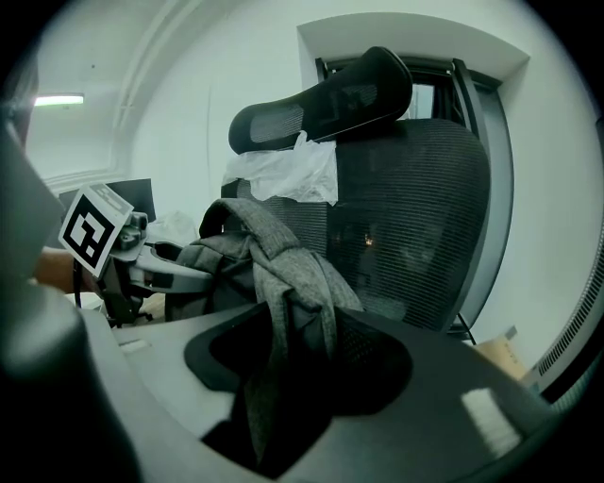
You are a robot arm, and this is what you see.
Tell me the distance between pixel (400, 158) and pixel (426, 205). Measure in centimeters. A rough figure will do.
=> 6 centimetres
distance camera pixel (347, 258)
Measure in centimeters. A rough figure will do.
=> 18 centimetres
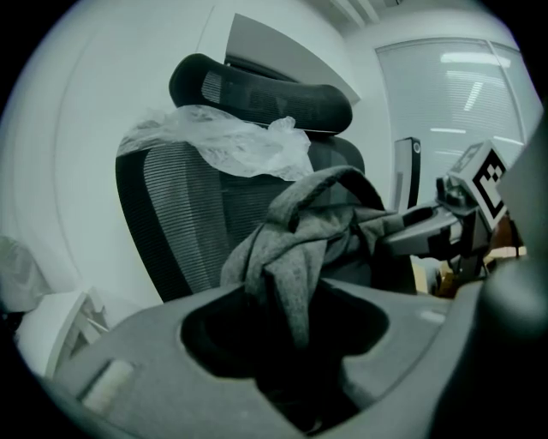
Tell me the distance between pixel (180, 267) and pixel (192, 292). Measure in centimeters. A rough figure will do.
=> 5 centimetres
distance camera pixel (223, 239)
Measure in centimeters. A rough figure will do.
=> 18 centimetres
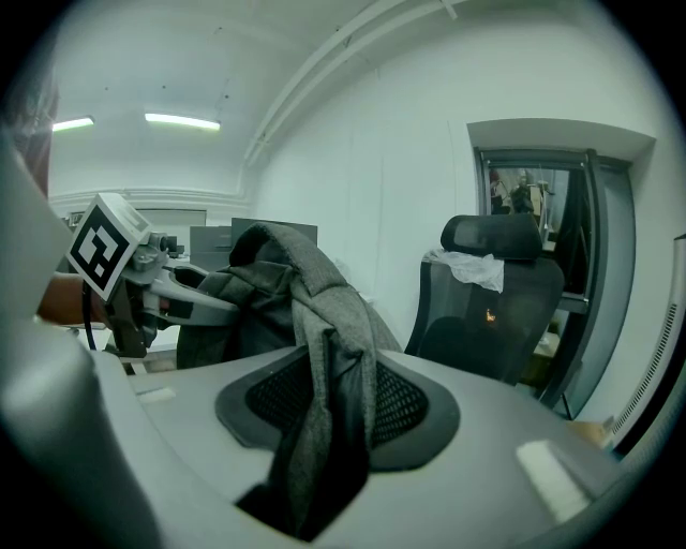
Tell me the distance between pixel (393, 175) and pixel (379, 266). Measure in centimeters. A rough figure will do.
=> 59 centimetres
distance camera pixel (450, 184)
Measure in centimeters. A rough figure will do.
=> 66 centimetres
